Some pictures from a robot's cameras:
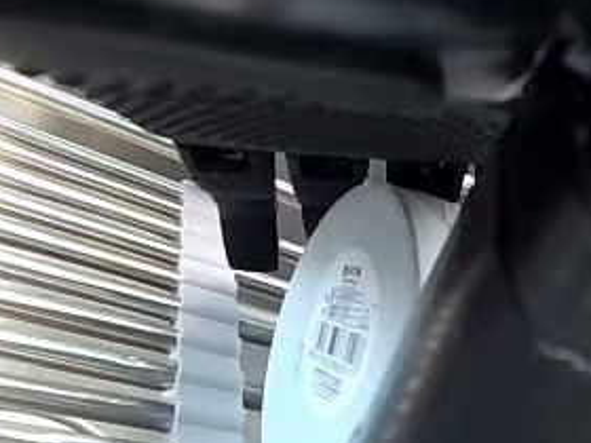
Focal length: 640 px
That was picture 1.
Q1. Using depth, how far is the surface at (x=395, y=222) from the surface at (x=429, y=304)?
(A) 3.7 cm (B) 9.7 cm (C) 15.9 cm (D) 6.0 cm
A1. A

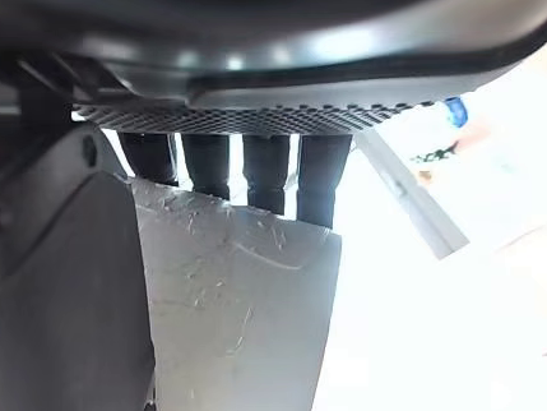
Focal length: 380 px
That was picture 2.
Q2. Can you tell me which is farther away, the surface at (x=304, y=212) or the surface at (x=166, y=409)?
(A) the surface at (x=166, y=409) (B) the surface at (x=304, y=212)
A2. B

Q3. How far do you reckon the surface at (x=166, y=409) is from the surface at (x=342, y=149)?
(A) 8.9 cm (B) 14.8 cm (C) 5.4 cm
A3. A

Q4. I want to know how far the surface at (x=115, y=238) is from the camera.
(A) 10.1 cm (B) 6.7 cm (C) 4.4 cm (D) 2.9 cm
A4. B

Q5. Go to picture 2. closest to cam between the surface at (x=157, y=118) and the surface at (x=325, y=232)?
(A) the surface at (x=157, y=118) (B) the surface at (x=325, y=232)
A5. A

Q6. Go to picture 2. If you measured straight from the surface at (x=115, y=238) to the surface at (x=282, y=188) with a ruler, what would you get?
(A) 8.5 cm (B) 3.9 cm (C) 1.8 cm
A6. A

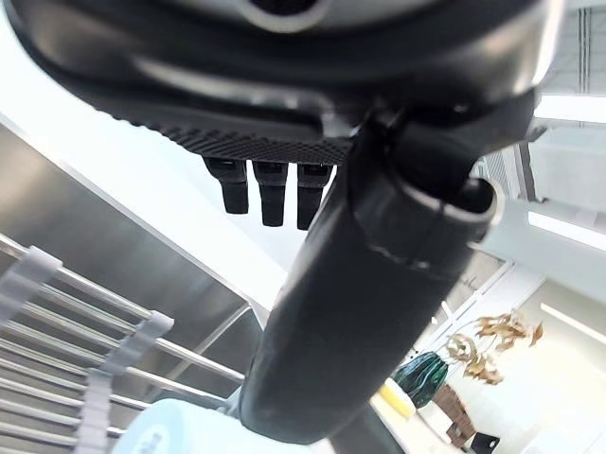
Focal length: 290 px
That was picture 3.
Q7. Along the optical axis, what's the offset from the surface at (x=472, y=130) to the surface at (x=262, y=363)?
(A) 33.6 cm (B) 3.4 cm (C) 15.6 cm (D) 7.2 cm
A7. B

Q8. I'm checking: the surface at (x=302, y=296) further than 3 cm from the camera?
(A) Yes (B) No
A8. A

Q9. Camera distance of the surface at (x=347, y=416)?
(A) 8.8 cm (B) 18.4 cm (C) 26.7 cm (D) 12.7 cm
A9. A

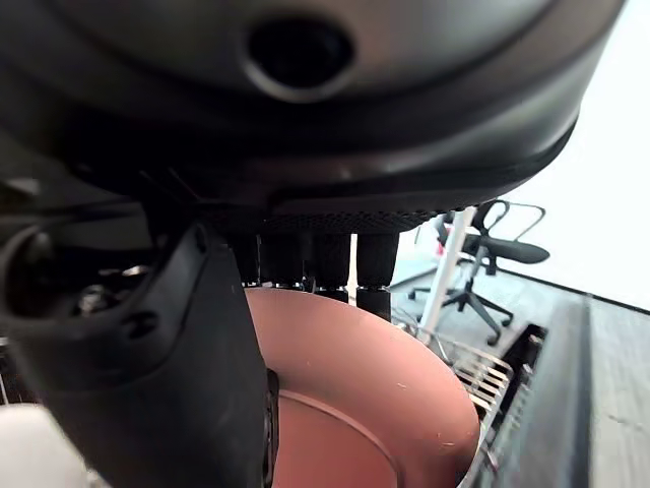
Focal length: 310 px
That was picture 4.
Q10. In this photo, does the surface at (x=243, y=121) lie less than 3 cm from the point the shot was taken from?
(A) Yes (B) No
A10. B

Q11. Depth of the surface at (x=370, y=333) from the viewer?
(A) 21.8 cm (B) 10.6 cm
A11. B

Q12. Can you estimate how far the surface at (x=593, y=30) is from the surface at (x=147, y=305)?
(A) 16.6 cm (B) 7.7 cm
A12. B

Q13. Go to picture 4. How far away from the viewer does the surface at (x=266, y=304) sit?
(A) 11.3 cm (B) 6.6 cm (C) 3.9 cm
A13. A

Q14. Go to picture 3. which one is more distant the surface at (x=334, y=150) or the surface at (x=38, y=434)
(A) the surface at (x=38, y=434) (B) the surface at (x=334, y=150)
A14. A

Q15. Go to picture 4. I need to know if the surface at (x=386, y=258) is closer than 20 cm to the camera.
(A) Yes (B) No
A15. A

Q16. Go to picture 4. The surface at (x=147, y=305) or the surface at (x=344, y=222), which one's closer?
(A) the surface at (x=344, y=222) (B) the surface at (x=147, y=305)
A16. B

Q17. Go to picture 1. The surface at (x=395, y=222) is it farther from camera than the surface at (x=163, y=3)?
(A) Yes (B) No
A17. A

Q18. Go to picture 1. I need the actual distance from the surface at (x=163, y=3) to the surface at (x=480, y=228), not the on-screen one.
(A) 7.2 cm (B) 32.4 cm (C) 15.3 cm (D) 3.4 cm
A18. D

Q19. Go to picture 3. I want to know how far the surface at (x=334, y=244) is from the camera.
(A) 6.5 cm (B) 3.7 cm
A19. A

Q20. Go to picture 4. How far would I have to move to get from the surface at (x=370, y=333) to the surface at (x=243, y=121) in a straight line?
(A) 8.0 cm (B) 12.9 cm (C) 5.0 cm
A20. A

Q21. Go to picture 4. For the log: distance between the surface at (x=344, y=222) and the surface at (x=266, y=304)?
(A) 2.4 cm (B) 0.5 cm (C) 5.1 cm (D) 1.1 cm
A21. C

